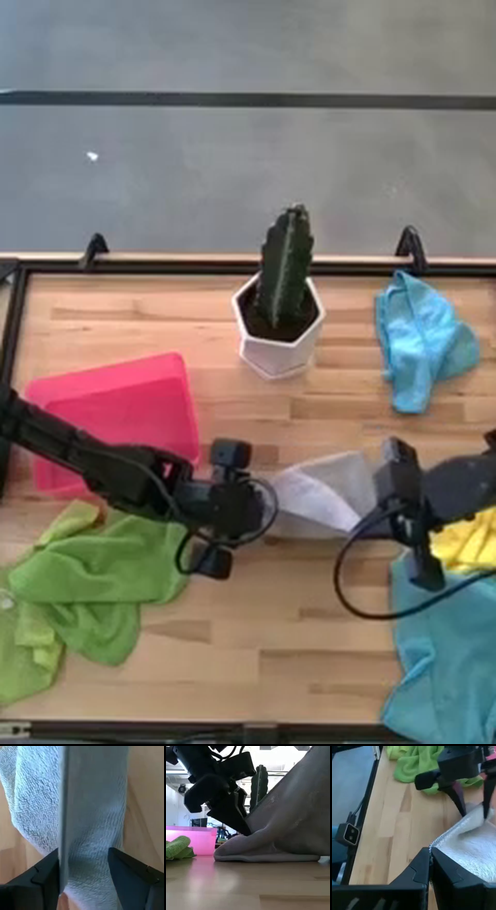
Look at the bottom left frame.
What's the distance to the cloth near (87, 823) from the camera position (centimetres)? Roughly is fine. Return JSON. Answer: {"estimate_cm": 12}
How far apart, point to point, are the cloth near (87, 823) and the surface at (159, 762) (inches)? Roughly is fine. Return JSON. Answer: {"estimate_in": 5}
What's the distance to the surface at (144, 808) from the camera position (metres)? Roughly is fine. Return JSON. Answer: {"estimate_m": 0.16}
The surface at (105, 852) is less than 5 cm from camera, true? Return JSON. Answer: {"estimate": false}
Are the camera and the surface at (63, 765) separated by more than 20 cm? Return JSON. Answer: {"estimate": false}
